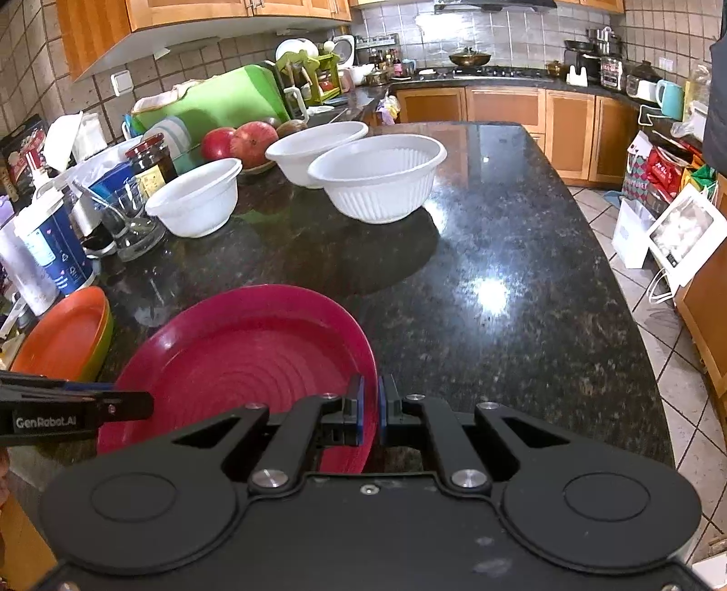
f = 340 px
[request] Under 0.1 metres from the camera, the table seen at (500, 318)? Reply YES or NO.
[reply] NO
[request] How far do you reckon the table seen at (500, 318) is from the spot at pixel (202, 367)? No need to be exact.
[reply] 0.19 metres
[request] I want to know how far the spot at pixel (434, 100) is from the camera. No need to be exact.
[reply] 2.11 metres
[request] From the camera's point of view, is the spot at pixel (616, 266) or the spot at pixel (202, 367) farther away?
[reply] the spot at pixel (616, 266)
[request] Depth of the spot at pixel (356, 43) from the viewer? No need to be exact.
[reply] 2.22 metres
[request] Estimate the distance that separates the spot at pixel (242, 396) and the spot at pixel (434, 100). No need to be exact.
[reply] 2.49 metres
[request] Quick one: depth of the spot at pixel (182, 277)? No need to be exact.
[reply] 0.31 metres
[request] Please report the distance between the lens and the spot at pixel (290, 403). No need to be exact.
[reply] 0.16 metres
